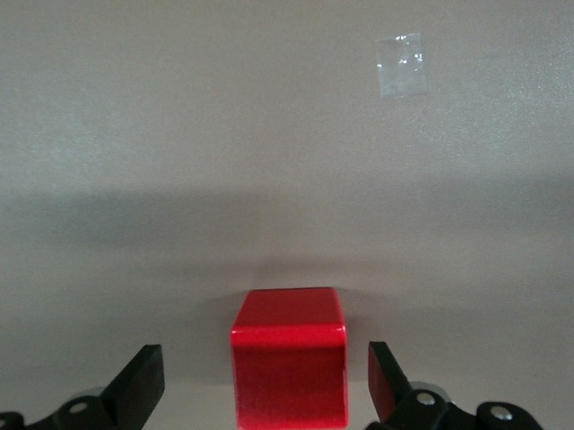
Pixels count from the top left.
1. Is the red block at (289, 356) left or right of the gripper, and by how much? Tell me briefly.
From here, 10 mm to the right.
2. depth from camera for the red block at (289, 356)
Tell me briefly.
The red block at (289, 356) sits about 148 mm away.
